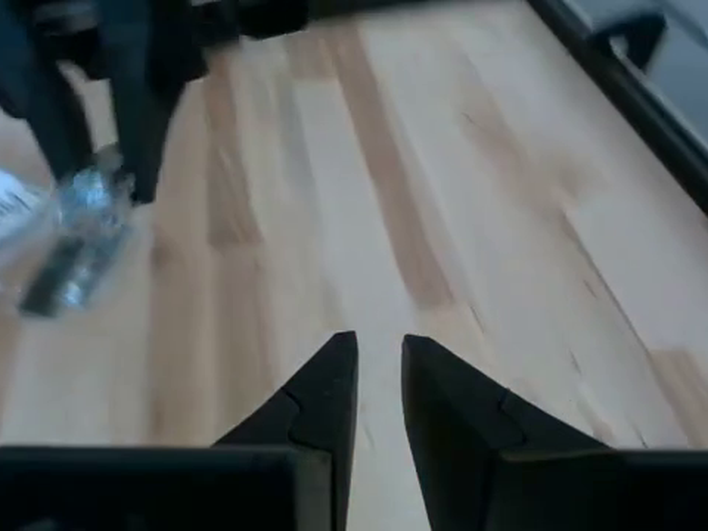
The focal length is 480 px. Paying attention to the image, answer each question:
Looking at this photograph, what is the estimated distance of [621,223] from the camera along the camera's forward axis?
0.353 m

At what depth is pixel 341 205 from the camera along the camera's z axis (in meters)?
0.372

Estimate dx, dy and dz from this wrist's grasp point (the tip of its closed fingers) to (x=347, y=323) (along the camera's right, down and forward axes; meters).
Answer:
(-0.010, 0.019, 0.204)

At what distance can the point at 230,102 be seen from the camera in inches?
17.75

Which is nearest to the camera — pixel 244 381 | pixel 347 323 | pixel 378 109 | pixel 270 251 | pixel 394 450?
pixel 394 450

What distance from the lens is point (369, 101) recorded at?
17.51 inches

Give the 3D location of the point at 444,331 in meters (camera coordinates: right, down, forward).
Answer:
(0.057, 0.042, 0.308)

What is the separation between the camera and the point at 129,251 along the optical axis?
0.352 m

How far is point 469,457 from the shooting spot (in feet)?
0.219

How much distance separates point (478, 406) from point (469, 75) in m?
0.448

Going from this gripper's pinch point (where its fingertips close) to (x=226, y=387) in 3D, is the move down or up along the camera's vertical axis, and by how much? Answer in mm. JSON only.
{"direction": "down", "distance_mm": 56}

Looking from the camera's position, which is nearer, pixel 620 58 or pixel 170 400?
pixel 170 400

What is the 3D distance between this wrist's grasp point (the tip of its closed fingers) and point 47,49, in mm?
159

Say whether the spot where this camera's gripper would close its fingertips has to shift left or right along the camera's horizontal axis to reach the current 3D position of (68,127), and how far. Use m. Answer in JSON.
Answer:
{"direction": "left", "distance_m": 0.102}

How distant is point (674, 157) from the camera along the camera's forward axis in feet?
1.237

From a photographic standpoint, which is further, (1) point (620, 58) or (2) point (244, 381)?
(1) point (620, 58)

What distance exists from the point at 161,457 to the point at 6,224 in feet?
1.319

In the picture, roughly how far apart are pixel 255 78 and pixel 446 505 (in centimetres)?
46.6

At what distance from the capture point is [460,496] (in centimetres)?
7.1

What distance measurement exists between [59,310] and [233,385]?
14.2cm

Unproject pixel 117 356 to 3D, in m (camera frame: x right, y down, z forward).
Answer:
(-0.154, 0.059, 0.304)

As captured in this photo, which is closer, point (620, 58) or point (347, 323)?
point (347, 323)

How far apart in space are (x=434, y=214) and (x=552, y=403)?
0.154m

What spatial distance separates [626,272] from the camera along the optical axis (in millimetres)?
330

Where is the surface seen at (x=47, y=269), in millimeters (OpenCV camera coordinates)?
(-227, 3, 343)

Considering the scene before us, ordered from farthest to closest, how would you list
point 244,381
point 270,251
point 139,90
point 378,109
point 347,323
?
point 378,109, point 270,251, point 347,323, point 244,381, point 139,90

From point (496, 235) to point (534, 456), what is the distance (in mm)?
308
